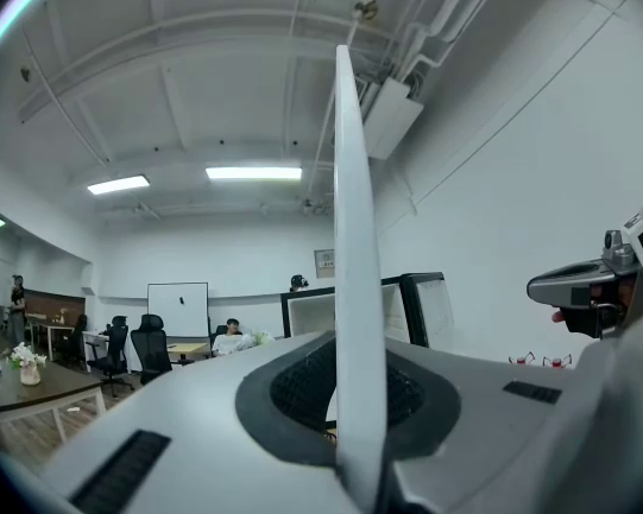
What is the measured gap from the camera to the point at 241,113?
1.80 metres

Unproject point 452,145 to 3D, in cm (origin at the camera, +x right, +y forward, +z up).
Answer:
(132.7, 135.5, 114.3)

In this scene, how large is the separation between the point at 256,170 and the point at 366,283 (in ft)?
7.92

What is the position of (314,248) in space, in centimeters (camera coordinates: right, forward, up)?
(-14.3, 353.4, 16.4)

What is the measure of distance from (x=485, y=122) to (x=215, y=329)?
4.46m

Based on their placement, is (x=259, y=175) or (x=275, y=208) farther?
(x=275, y=208)

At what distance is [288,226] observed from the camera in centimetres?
355.8

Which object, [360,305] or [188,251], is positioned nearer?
[360,305]

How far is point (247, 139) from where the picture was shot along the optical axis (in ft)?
7.20

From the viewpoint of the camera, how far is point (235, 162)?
2.31 m

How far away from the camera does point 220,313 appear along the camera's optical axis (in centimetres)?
288.0

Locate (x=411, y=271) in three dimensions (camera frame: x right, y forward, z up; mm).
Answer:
(1171, 2163, -199)

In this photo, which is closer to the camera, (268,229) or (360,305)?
(360,305)

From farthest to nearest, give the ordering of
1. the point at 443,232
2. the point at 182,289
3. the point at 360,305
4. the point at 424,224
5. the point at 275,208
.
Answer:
the point at 275,208
the point at 182,289
the point at 424,224
the point at 443,232
the point at 360,305

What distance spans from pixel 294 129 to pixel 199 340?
355.2cm

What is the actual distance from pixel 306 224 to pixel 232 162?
182.4cm

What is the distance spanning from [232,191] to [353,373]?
360.8cm

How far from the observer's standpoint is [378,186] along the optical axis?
2755 millimetres

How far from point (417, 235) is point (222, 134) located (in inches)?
116.39

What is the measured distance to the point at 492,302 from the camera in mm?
1133

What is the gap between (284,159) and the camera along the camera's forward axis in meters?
2.49

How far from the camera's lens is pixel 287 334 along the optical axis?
55.7 centimetres

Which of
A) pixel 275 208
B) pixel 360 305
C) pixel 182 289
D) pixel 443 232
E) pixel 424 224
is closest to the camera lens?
pixel 360 305
